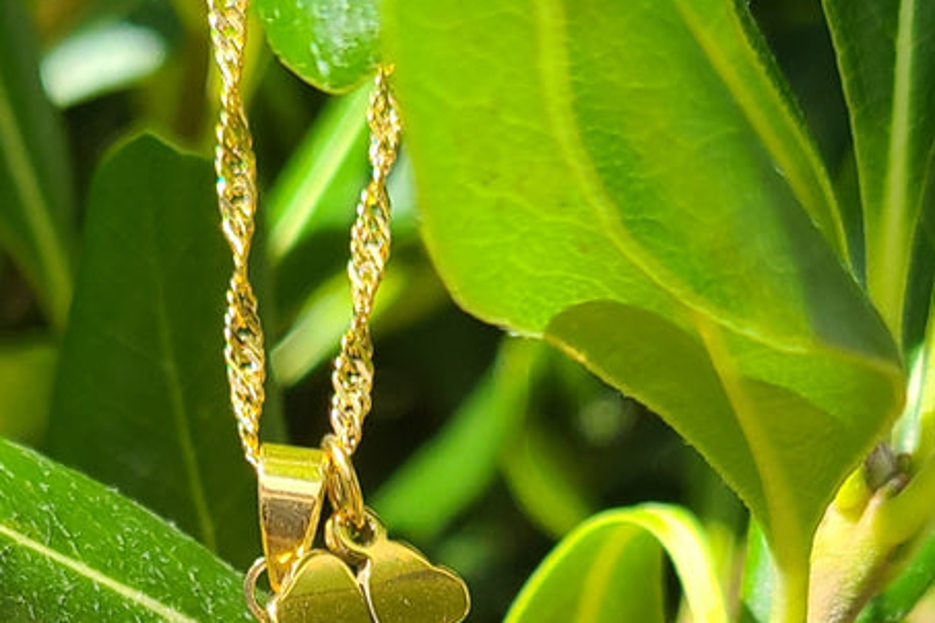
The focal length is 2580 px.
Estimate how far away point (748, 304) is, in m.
0.11
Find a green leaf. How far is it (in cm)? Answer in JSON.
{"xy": [155, 349], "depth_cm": 15.2}
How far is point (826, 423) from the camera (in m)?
0.12
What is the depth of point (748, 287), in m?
0.11
